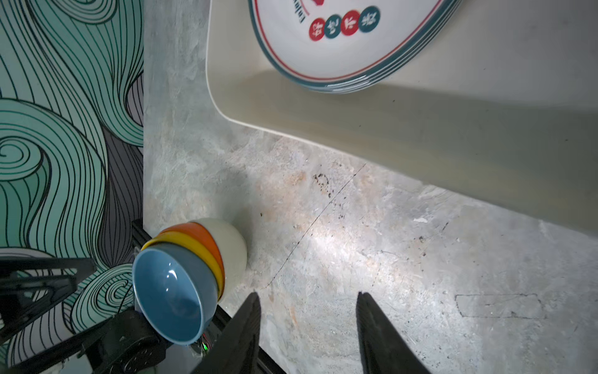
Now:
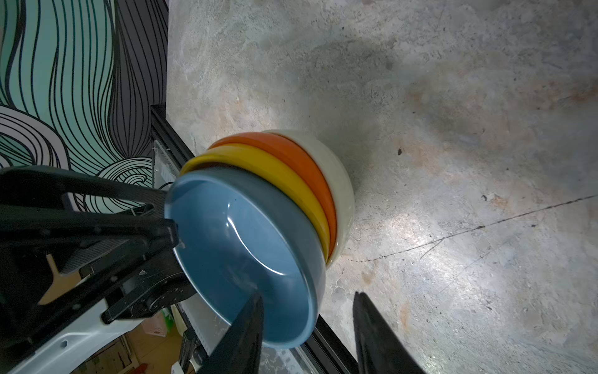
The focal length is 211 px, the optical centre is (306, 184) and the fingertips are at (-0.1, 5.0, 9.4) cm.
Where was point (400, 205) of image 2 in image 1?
[270, 243]
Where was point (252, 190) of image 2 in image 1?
[174, 253]
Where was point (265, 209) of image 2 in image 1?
[180, 263]
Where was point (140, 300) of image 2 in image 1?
[118, 360]
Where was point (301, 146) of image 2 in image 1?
[201, 224]
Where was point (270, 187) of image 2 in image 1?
[185, 250]
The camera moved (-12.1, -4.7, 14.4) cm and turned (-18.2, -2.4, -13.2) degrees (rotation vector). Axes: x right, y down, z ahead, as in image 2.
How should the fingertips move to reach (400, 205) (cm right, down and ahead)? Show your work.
Same point in image 1: (270, 243)
Lens distortion: small
With the camera's turn undone = (270, 243) rotated by (18.2, 2.4, 13.2) degrees = (276, 167)
Parallax in x = 276 − 400 = -124 px
Pixels from centre = 276 − 306 = -30 px
Depth = (focal length × move right − pixels from centre × move ahead) ÷ parallax = (211 × (-12.1) − (-30) × 14.4) ÷ (-124) = (-2553.1 − (-432)) ÷ (-124) = -2121.1 ÷ (-124) = 17.1 cm
Right of the camera = (x − centre x) × depth ÷ focal length = (400 − 306) × 17.1 ÷ 211 = 7.6 cm
Down from the camera = (y − centre y) × depth ÷ focal length = (205 − 184) × 17.1 ÷ 211 = 1.7 cm
From the fingertips = (right, down, depth) − fingertips = (7.6, 1.7, 17.1) − (-0.1, 5.0, 9.4) = (7.7, -3.3, 7.7) cm
Between the fingers? no
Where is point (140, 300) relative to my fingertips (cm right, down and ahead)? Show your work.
Same point in image 1: (118, 360)
Lens distortion: small, but non-square pixels can throw off triangulation
Estimated depth ≈ 21.9 cm
Right of the camera ≈ -17.5 cm
Down from the camera ≈ 11.4 cm
From the fingertips = (right, down, depth) − fingertips = (-17.5, 11.4, 21.9) − (-0.1, 5.0, 9.4) = (-17.4, 6.4, 12.5) cm
Between the fingers? no
